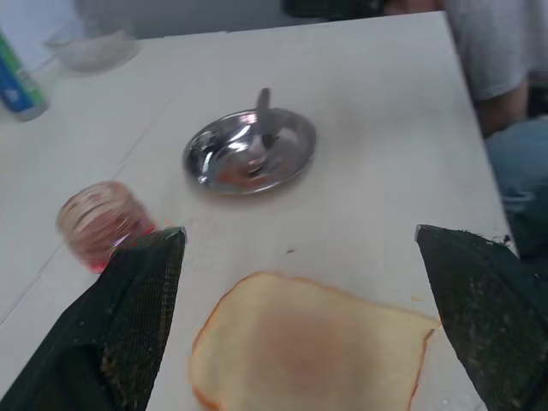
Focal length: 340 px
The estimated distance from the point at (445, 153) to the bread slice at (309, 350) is 24.9 cm.
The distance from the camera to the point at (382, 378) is 20.6 cm.
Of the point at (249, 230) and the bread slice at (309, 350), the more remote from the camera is the point at (249, 230).
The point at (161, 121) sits 48.8 cm from the camera.
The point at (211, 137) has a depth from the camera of 39.2 cm.
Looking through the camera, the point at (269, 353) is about 22.5 cm away.
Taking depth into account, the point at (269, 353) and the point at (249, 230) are 11.9 cm apart.
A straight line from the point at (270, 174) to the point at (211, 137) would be 9.2 cm long.
